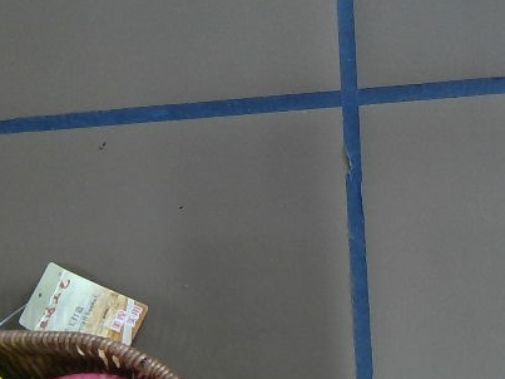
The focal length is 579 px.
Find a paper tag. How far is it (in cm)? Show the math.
Pixel: (81, 304)
Edges: (32, 292), (133, 338)
Span in pixels = sqrt((133 - 32)**2 + (338 - 292)**2) = 111 px
True span ~ 7.2 cm
Depth = focal length * true span / span in pixels = 579 * 7.2 / 111 = 37.6 cm
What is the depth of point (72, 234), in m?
0.371
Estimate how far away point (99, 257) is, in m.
0.368
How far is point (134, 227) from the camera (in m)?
0.366
